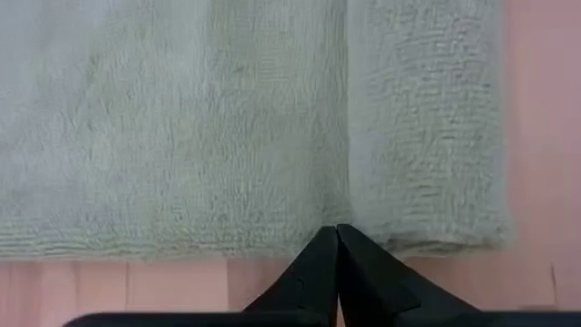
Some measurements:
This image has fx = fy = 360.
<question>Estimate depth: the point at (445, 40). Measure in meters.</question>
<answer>0.111 meters.</answer>
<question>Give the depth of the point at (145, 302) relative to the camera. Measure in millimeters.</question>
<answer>134 millimeters.</answer>
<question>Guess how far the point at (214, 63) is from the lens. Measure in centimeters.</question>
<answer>14.0 centimeters.</answer>
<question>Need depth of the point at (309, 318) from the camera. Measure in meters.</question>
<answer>0.034 meters.</answer>
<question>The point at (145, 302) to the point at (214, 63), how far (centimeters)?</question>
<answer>9.4 centimeters.</answer>
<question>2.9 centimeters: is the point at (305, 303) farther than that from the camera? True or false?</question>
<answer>True.</answer>
